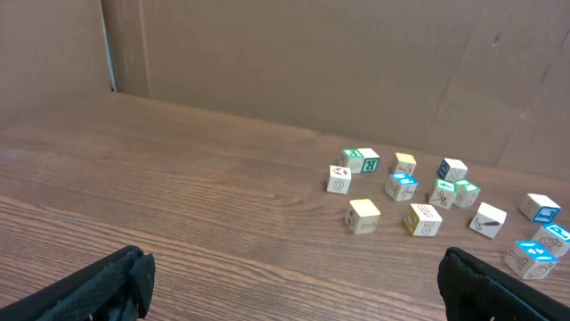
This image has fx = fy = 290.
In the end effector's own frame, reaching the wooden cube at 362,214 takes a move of 93 millimetres to the right, 137 millimetres down and 213 millimetres forward.
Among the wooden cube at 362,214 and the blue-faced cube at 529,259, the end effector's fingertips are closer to the wooden cube.
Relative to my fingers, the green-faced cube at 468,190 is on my right.
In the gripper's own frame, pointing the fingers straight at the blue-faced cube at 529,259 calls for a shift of 273 millimetres to the right and 167 millimetres down.
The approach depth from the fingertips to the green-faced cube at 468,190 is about 292 millimetres.
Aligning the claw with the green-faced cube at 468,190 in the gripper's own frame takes 270 millimetres to the right and 153 millimetres down.
